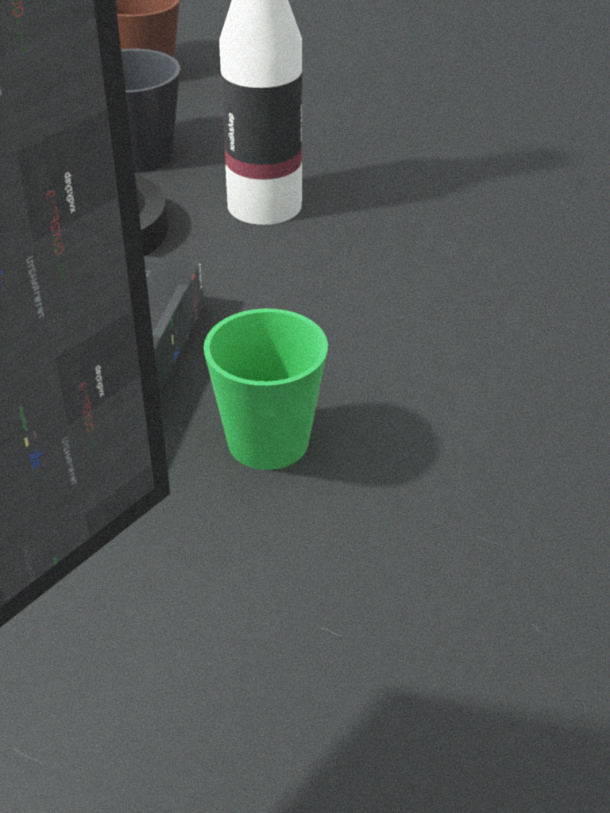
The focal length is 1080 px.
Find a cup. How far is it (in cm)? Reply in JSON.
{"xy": [272, 407], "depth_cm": 61.0}
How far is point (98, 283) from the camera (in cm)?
37.8
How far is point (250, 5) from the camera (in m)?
0.76
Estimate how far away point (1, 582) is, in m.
0.41
